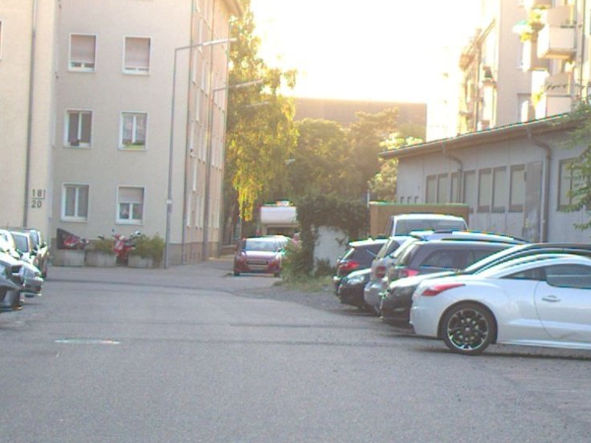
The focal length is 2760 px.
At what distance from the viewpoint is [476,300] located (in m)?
35.2

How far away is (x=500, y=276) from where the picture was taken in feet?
116

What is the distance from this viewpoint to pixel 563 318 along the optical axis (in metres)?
35.2

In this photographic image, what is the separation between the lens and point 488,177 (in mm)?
68972

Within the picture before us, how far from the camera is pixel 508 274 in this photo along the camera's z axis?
1401 inches

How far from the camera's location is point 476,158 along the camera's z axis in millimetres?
71301
